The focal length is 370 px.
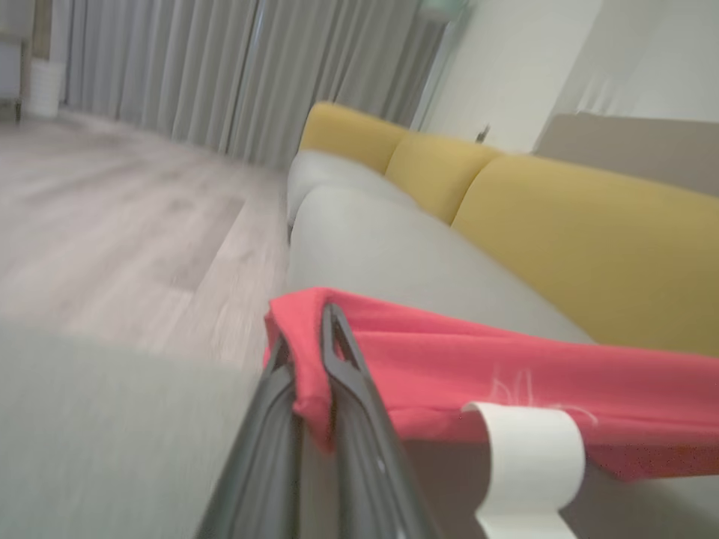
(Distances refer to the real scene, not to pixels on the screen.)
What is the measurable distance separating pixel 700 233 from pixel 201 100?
3352 millimetres

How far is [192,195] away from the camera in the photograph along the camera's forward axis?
1853mm

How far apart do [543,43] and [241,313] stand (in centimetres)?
193.4

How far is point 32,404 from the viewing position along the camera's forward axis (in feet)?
0.603

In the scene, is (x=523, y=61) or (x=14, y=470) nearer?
(x=14, y=470)

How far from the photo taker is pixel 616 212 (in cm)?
88.5

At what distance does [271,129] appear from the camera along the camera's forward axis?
324.5 cm

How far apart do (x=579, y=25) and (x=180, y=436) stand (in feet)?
7.020

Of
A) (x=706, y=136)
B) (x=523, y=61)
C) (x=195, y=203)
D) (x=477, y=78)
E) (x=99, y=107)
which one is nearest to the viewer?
(x=706, y=136)

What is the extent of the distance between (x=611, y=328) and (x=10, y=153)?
2366mm

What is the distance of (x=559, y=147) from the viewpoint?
159.4 cm

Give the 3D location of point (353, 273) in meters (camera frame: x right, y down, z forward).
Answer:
(-0.012, 0.008, 0.654)

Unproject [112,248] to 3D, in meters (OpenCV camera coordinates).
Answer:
(-0.785, -0.068, 1.084)

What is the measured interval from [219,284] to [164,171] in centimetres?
137.4

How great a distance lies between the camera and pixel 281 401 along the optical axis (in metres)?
0.072

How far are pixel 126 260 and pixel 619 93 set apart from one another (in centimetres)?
207.7

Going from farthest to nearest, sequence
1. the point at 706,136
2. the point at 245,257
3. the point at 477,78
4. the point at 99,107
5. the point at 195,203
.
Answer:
the point at 99,107 > the point at 477,78 > the point at 195,203 > the point at 245,257 > the point at 706,136

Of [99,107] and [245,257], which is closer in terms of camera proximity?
[245,257]

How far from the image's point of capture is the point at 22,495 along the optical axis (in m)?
0.141

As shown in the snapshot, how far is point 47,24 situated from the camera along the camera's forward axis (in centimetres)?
222.3

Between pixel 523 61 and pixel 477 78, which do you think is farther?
pixel 477 78

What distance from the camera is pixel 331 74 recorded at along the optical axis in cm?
318.1

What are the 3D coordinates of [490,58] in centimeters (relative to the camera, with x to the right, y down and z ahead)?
(79.1, -128.1, 237.1)
